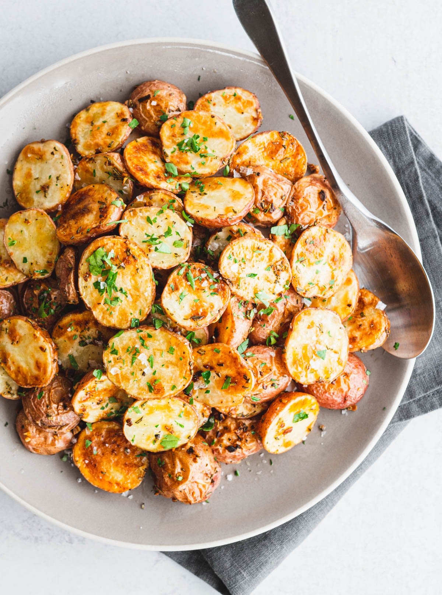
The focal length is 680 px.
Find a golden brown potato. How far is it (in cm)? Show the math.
Position in the image: (272, 154)
Endpoints: (236, 150), (306, 158)
Size in the image = sqrt((306 - 236)^2 + (158 - 150)^2) = 70 px
Real size: about 4.2 cm
Depth = focal length * real size / size in the image = 680 * 4.2 / 70 = 40.8 cm
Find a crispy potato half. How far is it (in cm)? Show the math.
Position in the image: (116, 282)
Endpoints: (103, 237), (128, 326)
Size in the image = sqrt((128 - 103)^2 + (326 - 237)^2) = 92 px
Real size: about 5.0 cm
Depth = focal length * real size / size in the image = 680 * 5.0 / 92 = 37.0 cm
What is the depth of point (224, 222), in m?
0.375
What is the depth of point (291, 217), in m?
0.399
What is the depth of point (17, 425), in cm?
39.6
